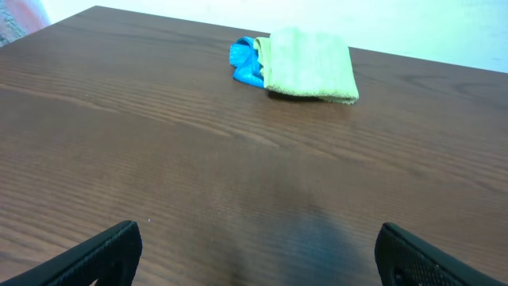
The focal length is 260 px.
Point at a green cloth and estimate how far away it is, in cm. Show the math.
Pixel: (304, 59)
Edge pixels: (258, 56), (352, 70)
Size in pixels = √((352 - 258)² + (70 - 56)²) = 95 px
Physical size ≈ 14.3 cm
Depth = focal length · physical size / size in pixels = 260 · 14.3 / 95 = 39.1 cm
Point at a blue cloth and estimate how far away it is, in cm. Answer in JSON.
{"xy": [244, 62], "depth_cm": 42.3}
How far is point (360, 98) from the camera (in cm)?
41.9
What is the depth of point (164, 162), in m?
0.296
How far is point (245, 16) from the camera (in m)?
0.585
